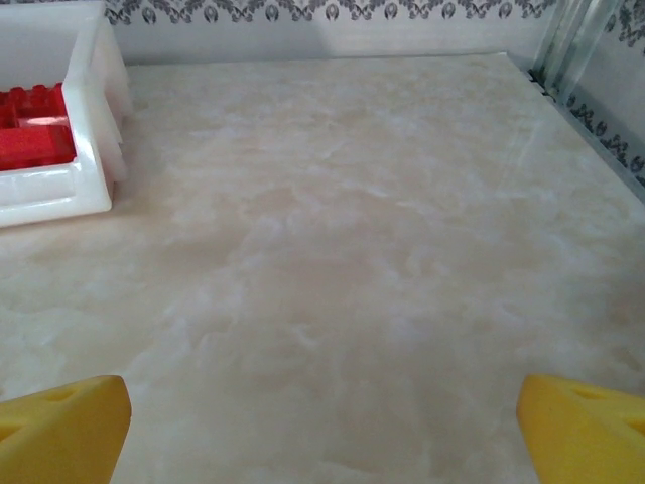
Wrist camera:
<question>Distance, the red legos near (35, 126) to the spot at (641, 250)?
[1] 37.7 centimetres
[2] 21.4 centimetres</question>
<answer>1</answer>
<question>Find out if the red legos near (35, 126) is farther than 35 centimetres from the camera
[1] Yes
[2] No</question>
<answer>2</answer>
<question>How far are the spot at (219, 171) and the spot at (124, 279) from each other?
[1] 10.4 centimetres
[2] 5.1 centimetres
[3] 21.4 centimetres</question>
<answer>1</answer>
<question>How far from the camera would you say the spot at (219, 171) is?
[1] 112.1 centimetres
[2] 56.8 centimetres
[3] 221.4 centimetres
[4] 28.7 centimetres</question>
<answer>4</answer>
